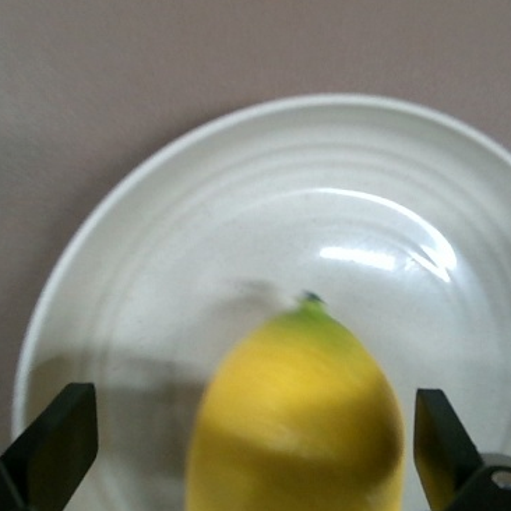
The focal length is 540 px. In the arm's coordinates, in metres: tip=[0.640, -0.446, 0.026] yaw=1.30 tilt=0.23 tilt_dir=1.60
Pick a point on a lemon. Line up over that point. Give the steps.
Lemon: at (299, 434)
Spot straight below the gripper: (256, 414)
Gap right in the image ≈ 0.006 m
Gap up in the image ≈ 0.006 m (as if seen from straight overhead; perspective puts the point's pixel below the landing spot)
Image right, in the arm's axes = (cos(yaw), sin(yaw)) = (cos(1.30), sin(1.30)) = (0.267, 0.964)
Image up, in the arm's axes = (-sin(yaw), cos(yaw)) = (-0.964, 0.267)
Move = gap right × image right + gap up × image up = 0.006 × (0.267, 0.964) + 0.006 × (-0.964, 0.267) = (-0.004, 0.007) m
New position = tip + move = (0.640, -0.446) + (-0.004, 0.007) = (0.636, -0.439) m
Distance to move = √((-0.004)² + 0.007²) = 0.008 m
Lined up to begin with (within 0.02 m)? 0.008 < 0.02, so yes
